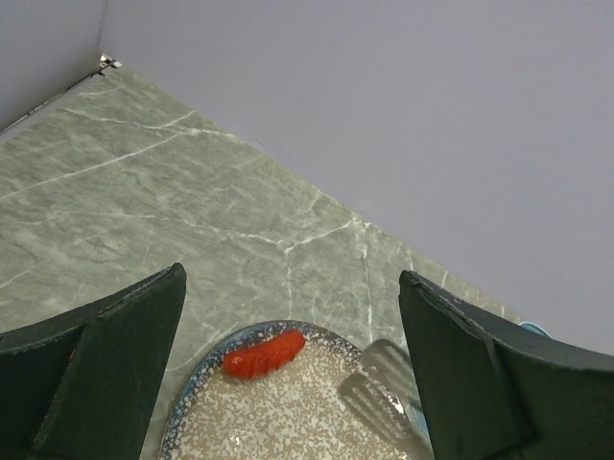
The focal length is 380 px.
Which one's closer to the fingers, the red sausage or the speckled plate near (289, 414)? red sausage
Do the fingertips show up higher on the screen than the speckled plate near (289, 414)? yes
